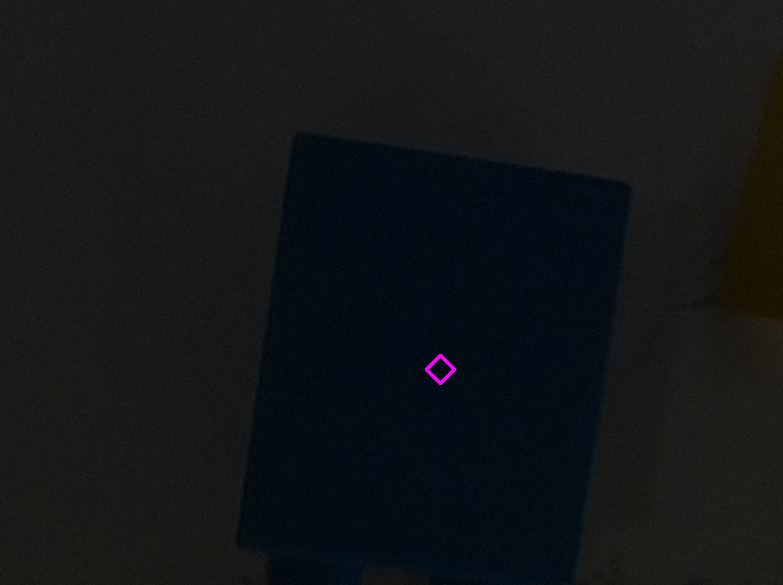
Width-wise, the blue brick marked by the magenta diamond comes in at 32 millimeters.
